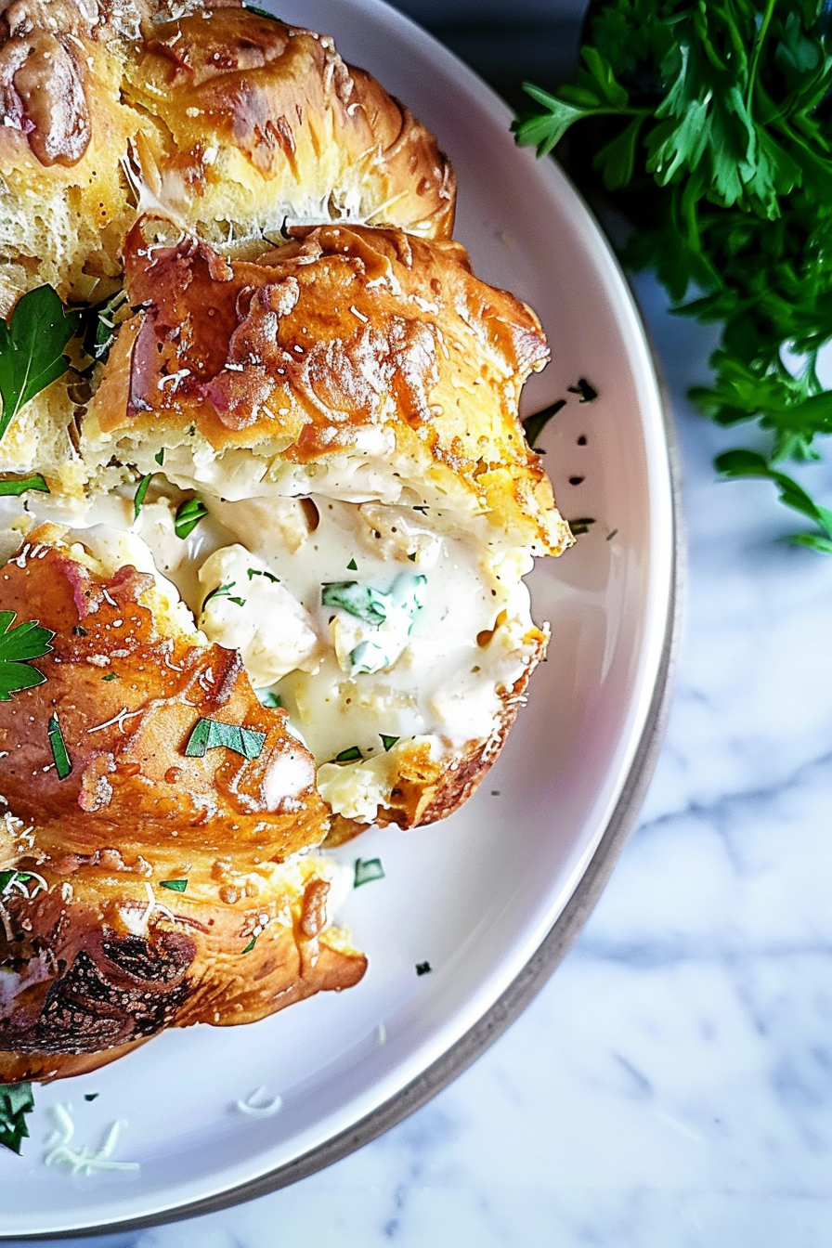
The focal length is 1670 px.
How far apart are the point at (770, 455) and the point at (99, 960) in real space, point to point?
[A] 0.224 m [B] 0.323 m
[A] 0.224 m
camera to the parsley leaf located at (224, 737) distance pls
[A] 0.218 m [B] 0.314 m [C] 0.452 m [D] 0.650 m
[B] 0.314 m
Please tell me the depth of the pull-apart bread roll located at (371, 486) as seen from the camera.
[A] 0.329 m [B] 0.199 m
[A] 0.329 m
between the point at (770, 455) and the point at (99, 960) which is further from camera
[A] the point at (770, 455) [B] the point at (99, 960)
[A] the point at (770, 455)
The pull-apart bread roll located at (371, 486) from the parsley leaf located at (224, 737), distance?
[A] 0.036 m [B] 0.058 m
[B] 0.058 m
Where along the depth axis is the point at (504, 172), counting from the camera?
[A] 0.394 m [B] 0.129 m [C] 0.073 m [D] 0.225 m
[A] 0.394 m
